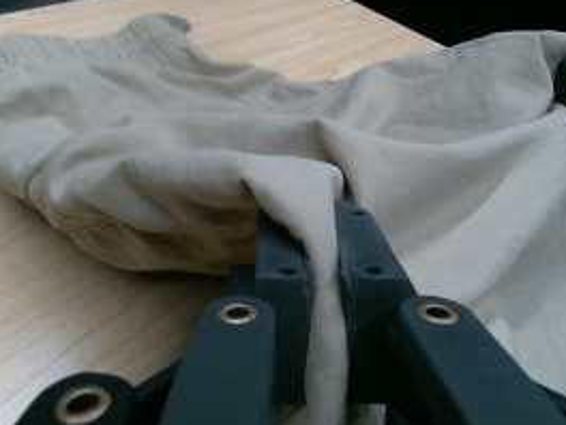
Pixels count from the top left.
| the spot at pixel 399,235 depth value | 13.3 centimetres |
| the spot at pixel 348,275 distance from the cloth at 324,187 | 2.7 centimetres |
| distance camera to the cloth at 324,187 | 10.3 centimetres |
